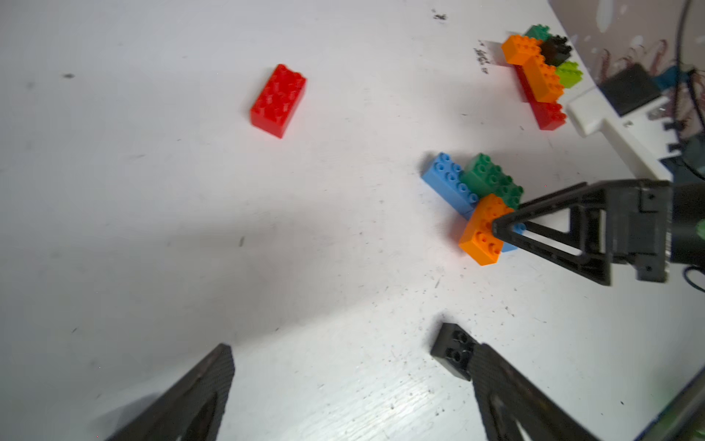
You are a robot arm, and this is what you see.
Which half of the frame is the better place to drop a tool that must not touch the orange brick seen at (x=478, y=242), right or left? Left
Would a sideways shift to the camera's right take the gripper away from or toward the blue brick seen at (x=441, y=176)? Toward
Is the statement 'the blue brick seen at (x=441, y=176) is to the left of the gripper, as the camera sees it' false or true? False
